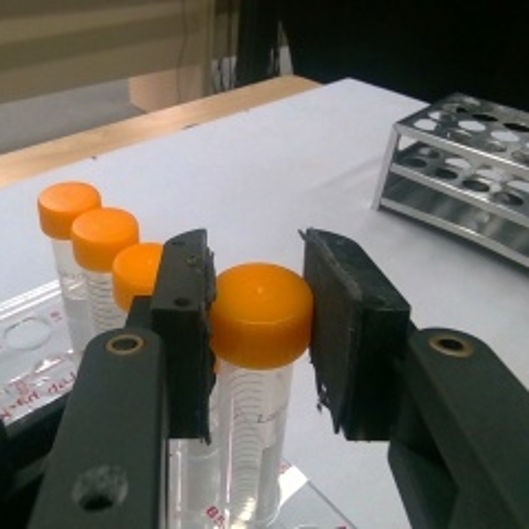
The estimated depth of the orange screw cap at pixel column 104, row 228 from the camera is 14.5 centimetres.
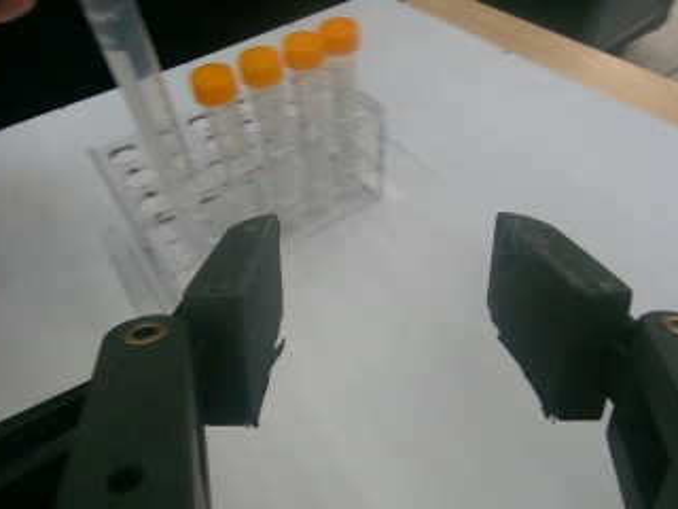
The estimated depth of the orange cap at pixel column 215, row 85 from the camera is 20.6 centimetres.
